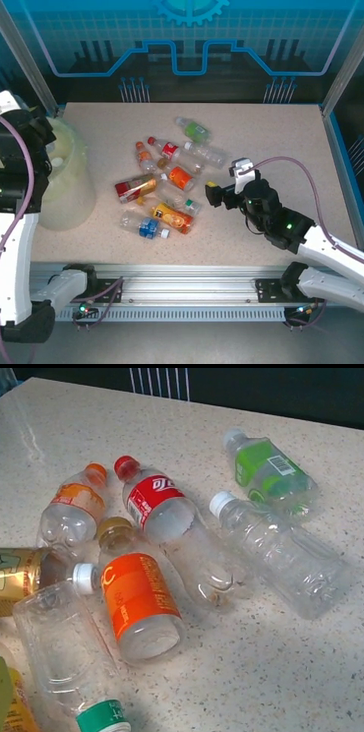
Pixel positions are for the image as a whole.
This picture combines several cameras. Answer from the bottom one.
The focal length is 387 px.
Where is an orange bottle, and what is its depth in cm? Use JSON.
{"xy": [138, 602], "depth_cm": 31.5}
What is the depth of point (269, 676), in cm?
32.5
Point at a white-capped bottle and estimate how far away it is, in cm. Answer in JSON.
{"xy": [285, 552], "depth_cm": 34.0}
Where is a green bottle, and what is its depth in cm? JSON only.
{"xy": [270, 473], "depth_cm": 42.1}
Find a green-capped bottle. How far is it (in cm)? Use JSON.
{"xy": [75, 661], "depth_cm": 29.2}
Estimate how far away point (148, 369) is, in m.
0.662
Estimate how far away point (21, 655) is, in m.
0.358
